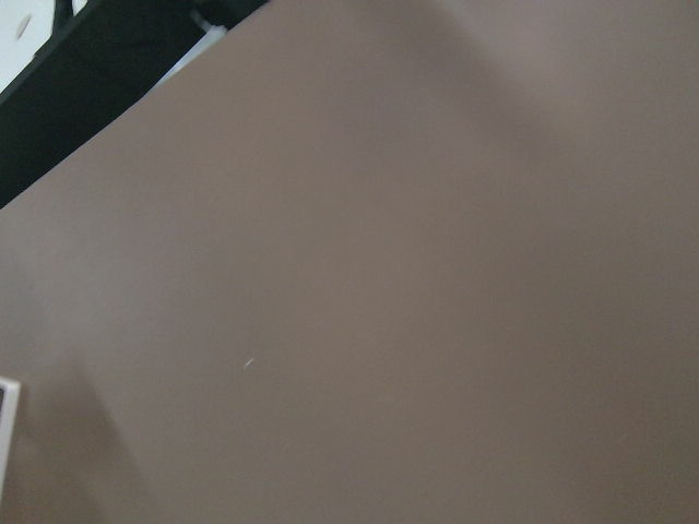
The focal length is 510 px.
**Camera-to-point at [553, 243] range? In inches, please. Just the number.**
15.1

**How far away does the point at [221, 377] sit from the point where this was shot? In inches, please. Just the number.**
17.0

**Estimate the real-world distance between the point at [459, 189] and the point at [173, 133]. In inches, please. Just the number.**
10.5

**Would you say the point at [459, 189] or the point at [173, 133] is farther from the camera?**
point at [173, 133]

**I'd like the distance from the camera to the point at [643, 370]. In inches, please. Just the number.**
14.2

